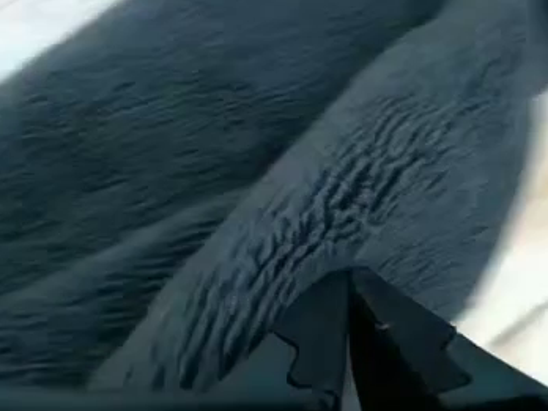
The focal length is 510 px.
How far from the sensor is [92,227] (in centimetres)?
15.3

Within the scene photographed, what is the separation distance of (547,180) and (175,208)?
0.607ft

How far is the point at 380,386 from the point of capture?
7.8cm

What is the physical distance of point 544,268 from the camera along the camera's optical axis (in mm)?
240

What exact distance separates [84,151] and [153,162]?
20mm

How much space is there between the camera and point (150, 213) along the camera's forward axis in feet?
0.52

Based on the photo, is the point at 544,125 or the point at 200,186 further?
the point at 544,125

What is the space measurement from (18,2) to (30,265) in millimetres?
76

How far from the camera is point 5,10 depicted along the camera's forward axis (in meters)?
0.15

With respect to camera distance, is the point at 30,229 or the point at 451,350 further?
the point at 30,229

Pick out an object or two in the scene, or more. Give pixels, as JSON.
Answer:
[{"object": "towel", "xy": [270, 155]}]

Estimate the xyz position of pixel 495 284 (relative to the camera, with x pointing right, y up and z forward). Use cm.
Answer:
(10.1, -3.6, 22.6)

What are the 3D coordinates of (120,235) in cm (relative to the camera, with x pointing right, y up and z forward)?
(-4.6, -0.9, 15.5)

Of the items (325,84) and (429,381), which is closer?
(429,381)

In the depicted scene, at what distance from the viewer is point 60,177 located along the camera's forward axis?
0.496 feet

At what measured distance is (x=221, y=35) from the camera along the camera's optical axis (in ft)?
0.57

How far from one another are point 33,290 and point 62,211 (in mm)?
23

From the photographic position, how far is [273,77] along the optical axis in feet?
0.59
